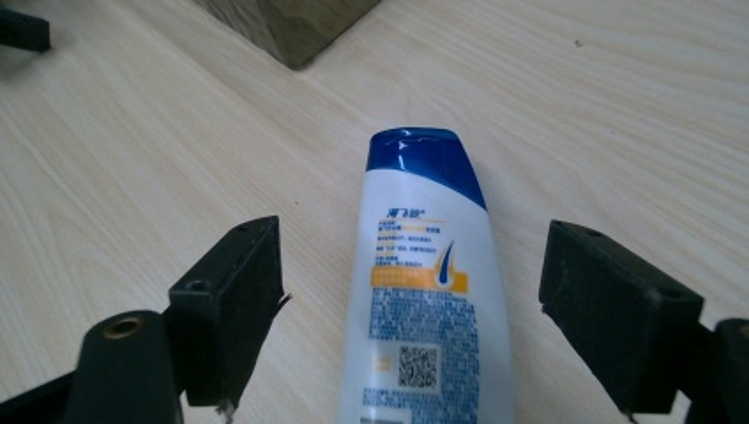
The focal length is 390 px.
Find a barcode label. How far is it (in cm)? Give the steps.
Position in the image: (417, 364)
Opposite edges: (417, 347), (417, 387)
Span in pixels = 387 − 347 = 40 px
True span ≈ 1.2 cm
Depth = focal length × true span / span in pixels = 390 × 1.2 / 40 = 11.7 cm
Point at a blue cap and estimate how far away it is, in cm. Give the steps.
Position in the image: (423, 152)
Opposite edges: (371, 138), (472, 171)
Span in pixels = √((472 − 371)² + (171 − 138)²) = 106 px
True span ≈ 4.6 cm
Depth = focal length × true span / span in pixels = 390 × 4.6 / 106 = 16.9 cm
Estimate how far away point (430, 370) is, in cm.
12.5
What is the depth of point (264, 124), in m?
0.223
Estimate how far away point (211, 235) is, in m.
0.197
